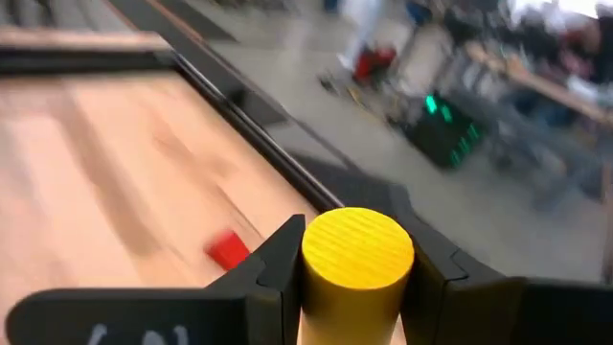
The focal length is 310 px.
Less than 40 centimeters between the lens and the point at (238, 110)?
nope
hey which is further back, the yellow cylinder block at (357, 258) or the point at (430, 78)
point at (430, 78)
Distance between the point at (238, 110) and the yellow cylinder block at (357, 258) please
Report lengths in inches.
20.0
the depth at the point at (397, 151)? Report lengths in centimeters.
262.0
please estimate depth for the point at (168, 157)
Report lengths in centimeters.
42.0
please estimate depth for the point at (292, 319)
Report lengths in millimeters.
75
